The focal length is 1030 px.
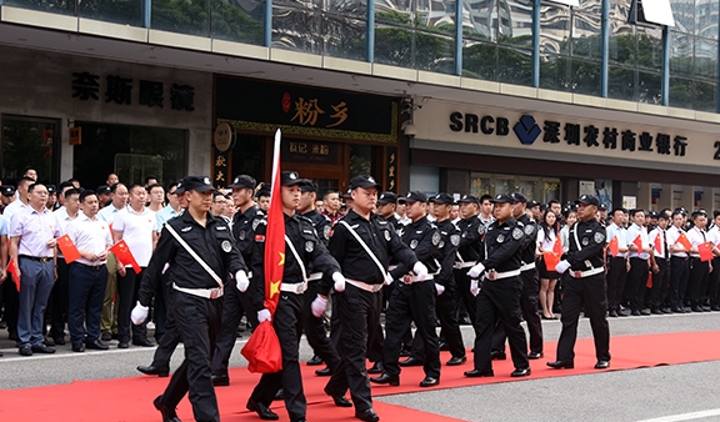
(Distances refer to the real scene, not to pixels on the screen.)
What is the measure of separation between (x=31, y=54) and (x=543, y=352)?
11137 millimetres

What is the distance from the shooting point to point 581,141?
29209mm

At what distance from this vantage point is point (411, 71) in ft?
72.5

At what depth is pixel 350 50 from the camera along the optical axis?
70.4 ft

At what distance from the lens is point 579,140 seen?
95.4 ft

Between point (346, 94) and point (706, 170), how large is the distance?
15.1 m

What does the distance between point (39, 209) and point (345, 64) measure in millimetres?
9745

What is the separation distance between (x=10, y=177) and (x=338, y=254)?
37.8 feet

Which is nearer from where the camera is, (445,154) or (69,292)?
(69,292)

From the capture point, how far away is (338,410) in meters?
8.95

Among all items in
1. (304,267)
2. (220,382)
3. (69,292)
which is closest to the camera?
(304,267)

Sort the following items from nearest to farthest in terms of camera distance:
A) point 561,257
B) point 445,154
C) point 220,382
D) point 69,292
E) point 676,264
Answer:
point 220,382
point 69,292
point 561,257
point 676,264
point 445,154

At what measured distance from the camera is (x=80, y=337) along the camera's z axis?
12486mm

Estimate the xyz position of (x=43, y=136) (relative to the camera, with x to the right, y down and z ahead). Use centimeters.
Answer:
(-589, -138, 1925)

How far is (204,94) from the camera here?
2125cm

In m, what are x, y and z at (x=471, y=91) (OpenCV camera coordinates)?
(2.58, -2.75, 23.72)

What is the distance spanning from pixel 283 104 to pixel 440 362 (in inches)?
474

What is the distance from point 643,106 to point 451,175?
5.85 m

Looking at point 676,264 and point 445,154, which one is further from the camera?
point 445,154

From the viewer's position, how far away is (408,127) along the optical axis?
24.7m

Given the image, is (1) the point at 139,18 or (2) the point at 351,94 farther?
(2) the point at 351,94

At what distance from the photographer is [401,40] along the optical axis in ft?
73.4

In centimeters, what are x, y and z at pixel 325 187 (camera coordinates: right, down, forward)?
(-79, -53, 2382)
